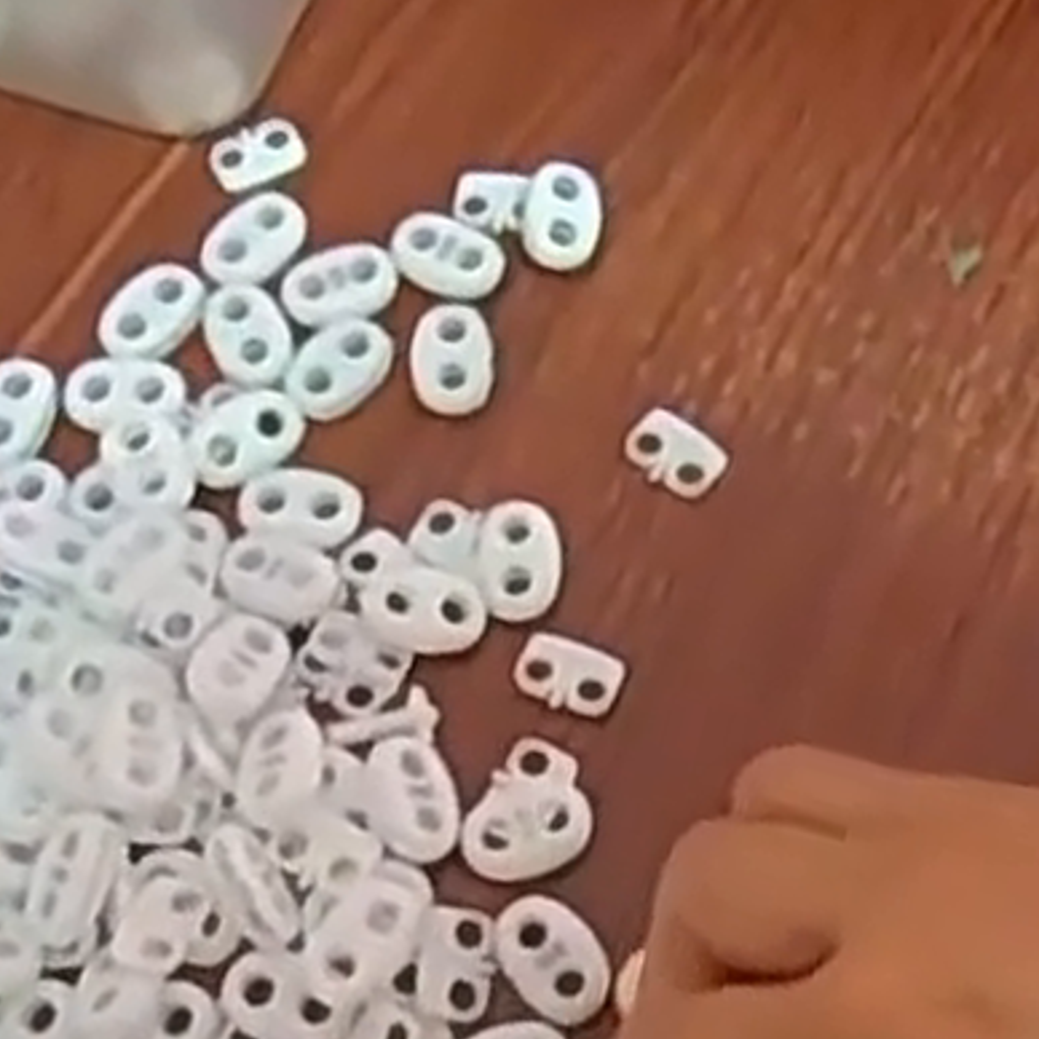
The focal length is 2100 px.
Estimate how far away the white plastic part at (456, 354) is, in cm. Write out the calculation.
Edges: (451, 303), (451, 418)
Real size: about 2.2 cm
Size in the image = 418 - 303 = 115 px
Depth = focal length * real size / size in the image = 2100 * 2.2 / 115 = 40.2 cm
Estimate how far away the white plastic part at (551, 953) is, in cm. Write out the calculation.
Edges: (510, 902), (595, 1016)
Real size: about 2.4 cm
Size in the image = sqrt((595 - 510)^2 + (1016 - 902)^2) = 142 px
Depth = focal length * real size / size in the image = 2100 * 2.4 / 142 = 35.5 cm
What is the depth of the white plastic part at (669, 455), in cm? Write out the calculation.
Edges: (634, 422), (713, 488)
Real size: about 1.9 cm
Size in the image = sqrt((713 - 634)^2 + (488 - 422)^2) = 103 px
Depth = focal length * real size / size in the image = 2100 * 1.9 / 103 = 38.7 cm
